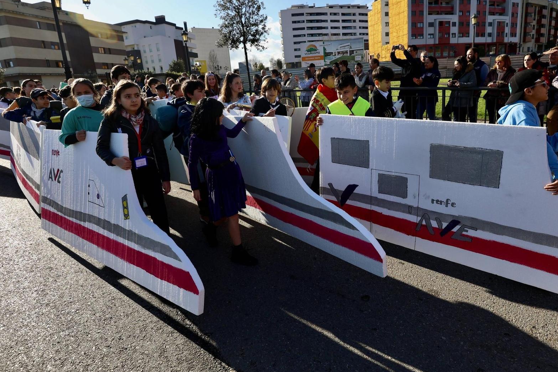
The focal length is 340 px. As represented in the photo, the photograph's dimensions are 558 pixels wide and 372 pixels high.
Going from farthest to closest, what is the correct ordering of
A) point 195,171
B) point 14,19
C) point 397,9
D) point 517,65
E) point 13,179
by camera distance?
point 397,9, point 14,19, point 517,65, point 13,179, point 195,171

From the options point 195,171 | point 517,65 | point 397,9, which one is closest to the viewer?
point 195,171

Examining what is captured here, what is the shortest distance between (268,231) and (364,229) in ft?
5.75

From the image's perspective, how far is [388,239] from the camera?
11.8 feet

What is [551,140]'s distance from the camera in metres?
2.79

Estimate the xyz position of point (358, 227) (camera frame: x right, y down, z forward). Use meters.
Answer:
(0.69, 0.36, 2.97)

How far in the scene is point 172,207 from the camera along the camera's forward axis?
220 inches

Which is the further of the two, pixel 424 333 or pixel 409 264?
pixel 409 264

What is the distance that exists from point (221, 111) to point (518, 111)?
2.68 m

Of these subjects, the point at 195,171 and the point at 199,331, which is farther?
the point at 195,171

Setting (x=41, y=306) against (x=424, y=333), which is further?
(x=41, y=306)

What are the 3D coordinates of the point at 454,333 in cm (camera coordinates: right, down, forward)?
(128, 106, 250)

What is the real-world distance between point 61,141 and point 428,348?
392cm

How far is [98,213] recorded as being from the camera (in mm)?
3525

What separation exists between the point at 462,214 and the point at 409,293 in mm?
836

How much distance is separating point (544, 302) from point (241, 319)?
2438 mm

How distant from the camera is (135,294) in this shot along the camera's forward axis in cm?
333

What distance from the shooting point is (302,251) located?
3.88m

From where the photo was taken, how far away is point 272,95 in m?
4.73

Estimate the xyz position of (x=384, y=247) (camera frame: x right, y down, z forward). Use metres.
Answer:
(1.17, 0.68, 3.82)

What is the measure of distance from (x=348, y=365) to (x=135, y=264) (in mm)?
2000

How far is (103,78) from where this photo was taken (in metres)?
63.4

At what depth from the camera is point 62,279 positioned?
368 cm
